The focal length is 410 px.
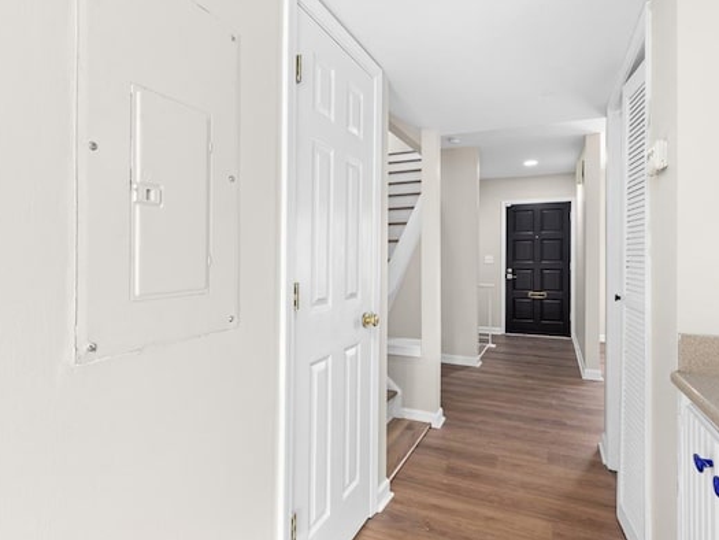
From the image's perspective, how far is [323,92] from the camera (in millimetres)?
1619

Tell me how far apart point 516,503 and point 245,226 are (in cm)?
197

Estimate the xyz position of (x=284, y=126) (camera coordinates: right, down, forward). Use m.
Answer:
(-0.24, -0.47, 1.36)

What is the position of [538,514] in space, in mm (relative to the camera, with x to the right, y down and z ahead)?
(891, 1208, 2015)

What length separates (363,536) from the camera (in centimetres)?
193

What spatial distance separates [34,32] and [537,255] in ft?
21.4

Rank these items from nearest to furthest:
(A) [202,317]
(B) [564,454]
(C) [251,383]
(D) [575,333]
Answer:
(A) [202,317] → (C) [251,383] → (B) [564,454] → (D) [575,333]

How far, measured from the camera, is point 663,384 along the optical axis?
135cm

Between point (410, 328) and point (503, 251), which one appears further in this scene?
point (503, 251)

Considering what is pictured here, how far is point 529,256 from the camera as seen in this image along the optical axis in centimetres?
637

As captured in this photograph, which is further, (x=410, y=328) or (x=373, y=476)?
(x=410, y=328)

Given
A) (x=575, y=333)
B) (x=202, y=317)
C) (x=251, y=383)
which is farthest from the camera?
(x=575, y=333)

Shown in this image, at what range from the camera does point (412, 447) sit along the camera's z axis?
2784 millimetres

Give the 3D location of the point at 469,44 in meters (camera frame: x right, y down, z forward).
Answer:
(0.50, -1.01, 1.82)

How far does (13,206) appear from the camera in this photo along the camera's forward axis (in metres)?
0.71

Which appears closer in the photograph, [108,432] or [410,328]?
[108,432]

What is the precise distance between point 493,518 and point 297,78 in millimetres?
2136

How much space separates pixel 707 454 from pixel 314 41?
5.73 feet

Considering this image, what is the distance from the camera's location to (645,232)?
1533 mm

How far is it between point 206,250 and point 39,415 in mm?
463

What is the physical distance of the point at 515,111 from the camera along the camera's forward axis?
268 centimetres

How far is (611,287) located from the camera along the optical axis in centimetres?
238

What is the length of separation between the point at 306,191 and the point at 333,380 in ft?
2.53
